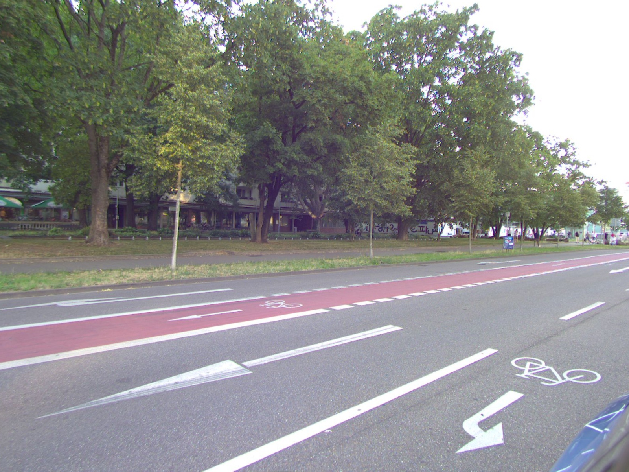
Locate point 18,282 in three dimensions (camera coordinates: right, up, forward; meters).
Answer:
(-7.05, -1.07, 8.81)

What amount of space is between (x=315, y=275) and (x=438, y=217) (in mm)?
23629

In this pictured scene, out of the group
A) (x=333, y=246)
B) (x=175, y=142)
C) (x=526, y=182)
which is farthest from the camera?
(x=526, y=182)

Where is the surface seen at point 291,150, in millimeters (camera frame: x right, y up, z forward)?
(-1066, 3756, 17719)

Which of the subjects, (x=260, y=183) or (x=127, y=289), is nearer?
(x=127, y=289)

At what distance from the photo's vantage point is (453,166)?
2865cm

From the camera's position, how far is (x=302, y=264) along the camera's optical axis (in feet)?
50.5

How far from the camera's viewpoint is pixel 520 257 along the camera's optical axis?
24.8 metres

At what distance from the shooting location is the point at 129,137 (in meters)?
10.8

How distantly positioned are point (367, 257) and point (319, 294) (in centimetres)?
1023

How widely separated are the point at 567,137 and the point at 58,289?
2523 inches

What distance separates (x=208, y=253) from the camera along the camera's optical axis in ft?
60.5

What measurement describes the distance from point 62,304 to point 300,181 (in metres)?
19.3

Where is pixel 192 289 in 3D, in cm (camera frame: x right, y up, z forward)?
(-304, -128, 949)

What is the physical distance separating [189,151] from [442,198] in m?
24.8

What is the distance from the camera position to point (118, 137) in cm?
1158

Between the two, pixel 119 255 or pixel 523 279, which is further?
pixel 119 255

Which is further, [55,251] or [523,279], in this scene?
[55,251]

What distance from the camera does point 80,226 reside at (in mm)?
30828

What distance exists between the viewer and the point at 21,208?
4116 centimetres

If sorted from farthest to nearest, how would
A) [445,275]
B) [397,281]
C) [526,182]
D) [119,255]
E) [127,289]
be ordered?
[526,182] > [119,255] > [445,275] > [397,281] > [127,289]

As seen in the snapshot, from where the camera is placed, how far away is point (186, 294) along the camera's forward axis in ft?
29.2

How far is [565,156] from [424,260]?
1831 inches
